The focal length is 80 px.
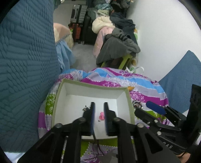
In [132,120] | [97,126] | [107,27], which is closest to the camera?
[132,120]

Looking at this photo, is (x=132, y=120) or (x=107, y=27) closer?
(x=132, y=120)

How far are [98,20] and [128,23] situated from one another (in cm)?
48.7

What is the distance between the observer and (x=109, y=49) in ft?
2.524

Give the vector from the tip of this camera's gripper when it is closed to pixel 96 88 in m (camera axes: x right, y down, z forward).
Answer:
(-0.008, -0.018, 0.150)

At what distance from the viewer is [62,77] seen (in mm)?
291

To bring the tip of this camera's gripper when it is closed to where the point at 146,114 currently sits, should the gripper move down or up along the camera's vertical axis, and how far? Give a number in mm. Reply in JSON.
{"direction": "down", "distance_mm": 21}

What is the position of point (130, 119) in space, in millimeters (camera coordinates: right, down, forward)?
(110, 122, 231)

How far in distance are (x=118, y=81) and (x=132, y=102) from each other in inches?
5.74

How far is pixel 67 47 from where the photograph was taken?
1.406ft

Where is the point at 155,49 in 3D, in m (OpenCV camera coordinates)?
(0.604, -0.365, 0.597)

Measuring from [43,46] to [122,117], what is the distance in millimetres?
368

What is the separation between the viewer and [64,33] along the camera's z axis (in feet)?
1.083

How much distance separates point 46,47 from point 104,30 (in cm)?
96.8

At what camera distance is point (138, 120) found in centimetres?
32.8

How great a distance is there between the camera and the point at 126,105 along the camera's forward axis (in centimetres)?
27.4

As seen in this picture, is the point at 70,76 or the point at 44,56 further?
the point at 70,76

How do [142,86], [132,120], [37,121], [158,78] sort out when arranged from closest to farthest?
1. [37,121]
2. [132,120]
3. [142,86]
4. [158,78]

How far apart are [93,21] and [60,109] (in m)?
1.426

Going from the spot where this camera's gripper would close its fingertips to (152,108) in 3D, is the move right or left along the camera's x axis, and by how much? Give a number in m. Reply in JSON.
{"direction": "right", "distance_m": 0.131}

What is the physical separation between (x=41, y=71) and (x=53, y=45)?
11.0 cm

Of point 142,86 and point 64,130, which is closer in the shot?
point 64,130

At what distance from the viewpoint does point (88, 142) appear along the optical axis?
0.190 m

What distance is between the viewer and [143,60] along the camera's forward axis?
815 millimetres

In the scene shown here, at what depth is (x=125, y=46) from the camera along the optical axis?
0.647 metres

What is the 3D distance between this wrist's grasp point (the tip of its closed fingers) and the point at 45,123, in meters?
0.153

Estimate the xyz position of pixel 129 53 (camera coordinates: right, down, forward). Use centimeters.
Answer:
(29.3, -29.9, 66.4)
